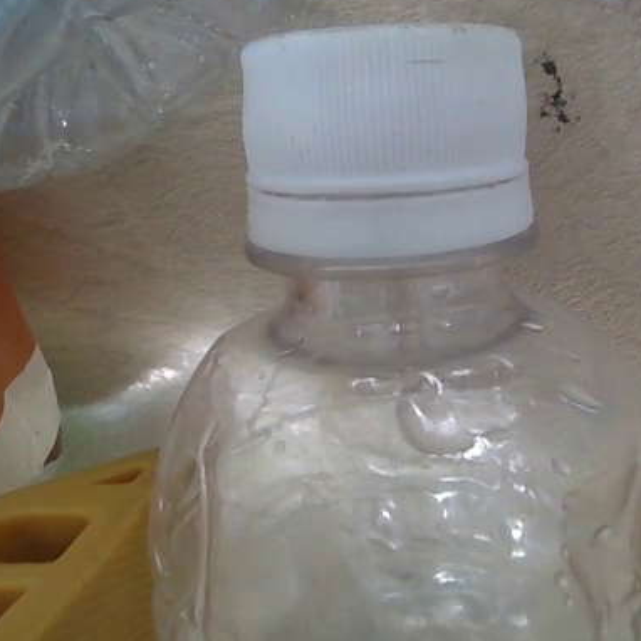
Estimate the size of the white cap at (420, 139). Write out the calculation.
Actual size ≈ 2.9 cm
Edges: (245, 150), (524, 134)
Size in pixels = √((524 − 245)² + (150 − 134)²) = 279 px
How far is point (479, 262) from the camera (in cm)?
6.8
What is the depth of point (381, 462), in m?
0.062
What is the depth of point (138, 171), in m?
0.111
